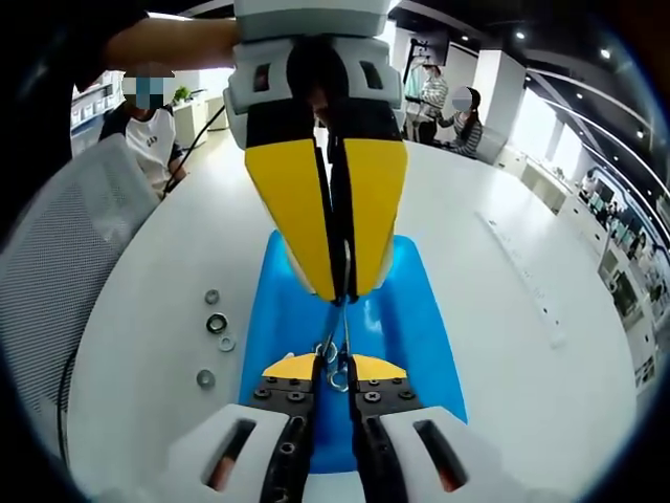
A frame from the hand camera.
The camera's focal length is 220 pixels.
**Estimate the camera's range to the spot at pixel (165,334).**
Approximately 14.3 cm.

**Need depth of the spot at pixel (257,277) from the camera.**
Its depth is about 20.4 cm.

**Given the spot at pixel (203,156) and the spot at pixel (373,175), return the one farther from the camera.**
The spot at pixel (203,156) is farther.

